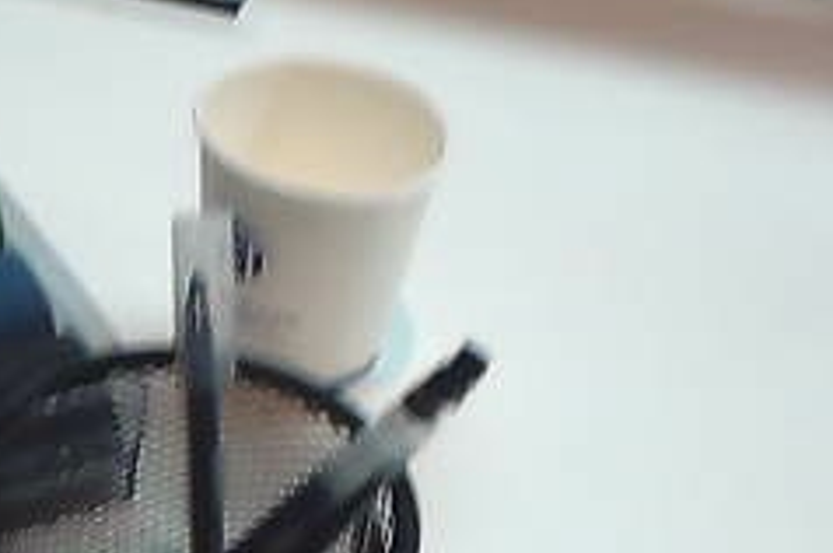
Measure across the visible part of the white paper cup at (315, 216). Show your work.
Physical size ≈ 6.0 cm
Endpoints: (199, 179), (409, 247)
Apparent size = √((409 − 199)² + (247 − 179)²) = 221 px
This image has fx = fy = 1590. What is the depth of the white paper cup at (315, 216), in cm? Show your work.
Depth = focal length × physical size / apparent size = 1590 × 6.0 / 221 = 43.2 cm
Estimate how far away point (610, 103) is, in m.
0.646
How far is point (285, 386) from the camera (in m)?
0.333
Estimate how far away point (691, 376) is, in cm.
50.8
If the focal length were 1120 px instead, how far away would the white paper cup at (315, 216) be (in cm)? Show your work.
Depth = focal length × physical size / apparent size = 1120 × 6.0 / 221 = 30.4 cm
